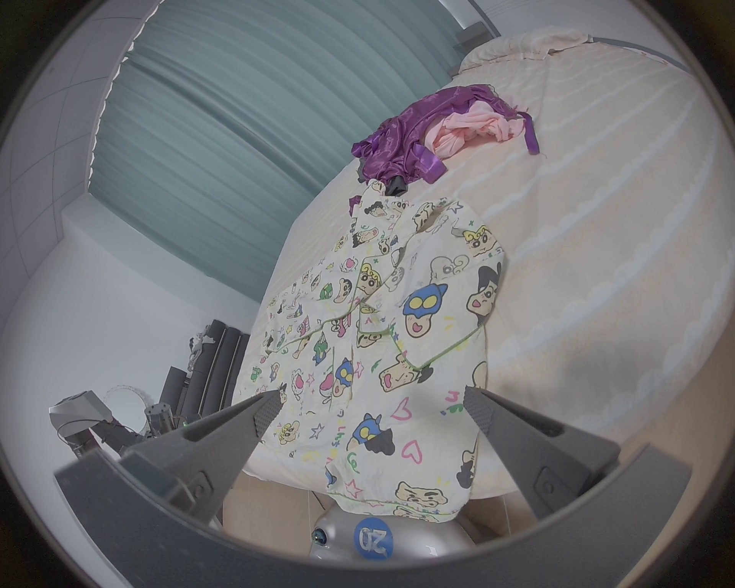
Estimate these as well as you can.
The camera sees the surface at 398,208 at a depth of 33 centimetres.
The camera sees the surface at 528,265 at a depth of 15 centimetres.
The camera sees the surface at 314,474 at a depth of 19 centimetres.
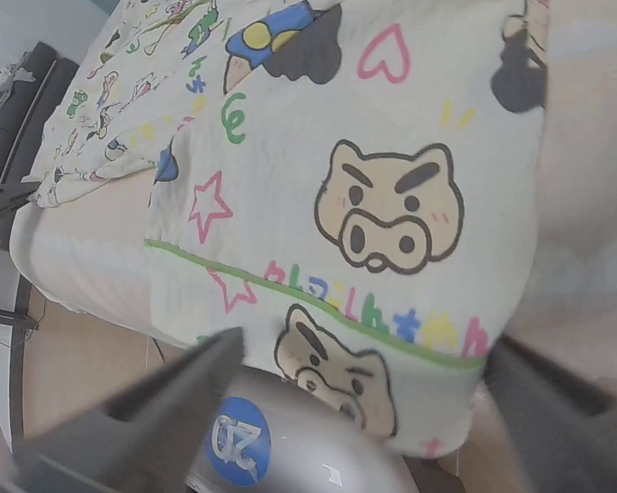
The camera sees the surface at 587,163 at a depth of 6 centimetres.
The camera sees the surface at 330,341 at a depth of 10 centimetres.
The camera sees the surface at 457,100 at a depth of 8 centimetres.
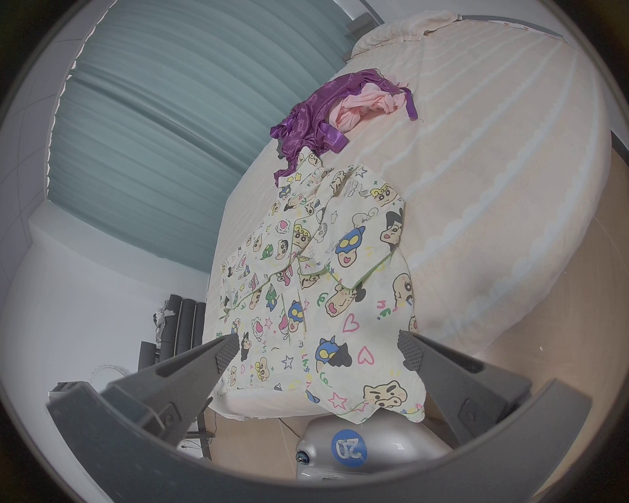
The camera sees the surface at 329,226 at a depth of 29 centimetres.
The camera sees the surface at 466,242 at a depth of 13 centimetres.
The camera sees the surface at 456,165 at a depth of 16 centimetres.
